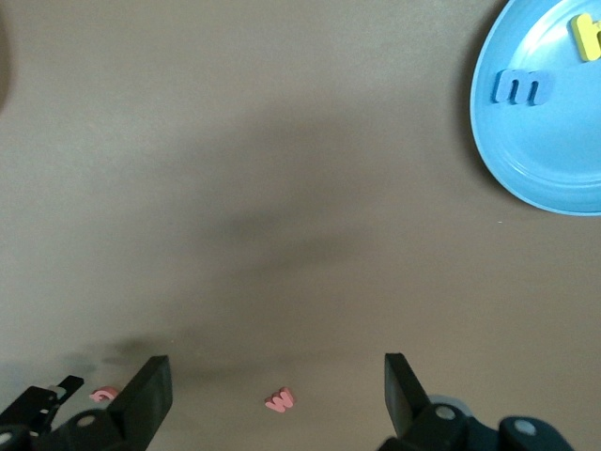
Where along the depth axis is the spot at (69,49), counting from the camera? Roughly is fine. approximately 33 cm
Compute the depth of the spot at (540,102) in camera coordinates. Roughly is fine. approximately 28 cm
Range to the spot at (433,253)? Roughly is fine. approximately 35 cm
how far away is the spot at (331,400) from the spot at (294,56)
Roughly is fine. approximately 38 cm
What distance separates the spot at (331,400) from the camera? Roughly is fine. approximately 44 cm
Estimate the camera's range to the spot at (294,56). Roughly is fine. approximately 30 cm
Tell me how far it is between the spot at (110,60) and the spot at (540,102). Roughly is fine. approximately 36 cm
